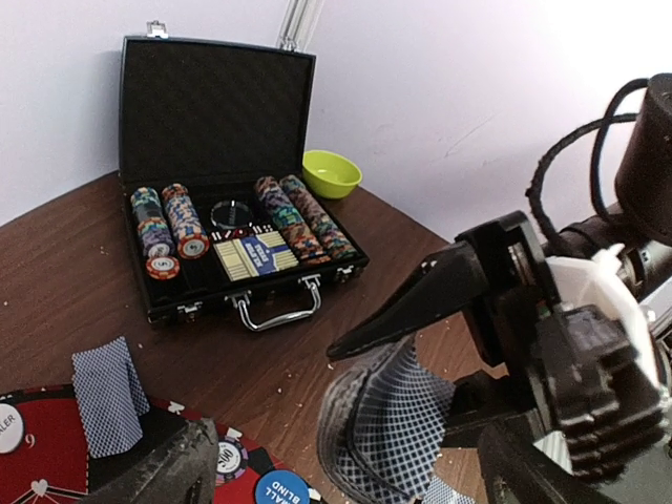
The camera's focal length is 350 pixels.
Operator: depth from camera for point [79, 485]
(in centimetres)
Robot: 19.3 centimetres or so.
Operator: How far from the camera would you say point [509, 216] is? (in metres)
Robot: It's 0.133 metres away.
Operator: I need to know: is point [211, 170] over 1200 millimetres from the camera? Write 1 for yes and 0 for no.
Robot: 0
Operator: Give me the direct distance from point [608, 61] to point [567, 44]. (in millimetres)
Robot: Estimated: 78 millimetres.
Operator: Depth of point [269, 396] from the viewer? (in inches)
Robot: Estimated at 13.0 inches.
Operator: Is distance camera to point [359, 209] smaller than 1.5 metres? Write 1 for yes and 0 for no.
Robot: 1
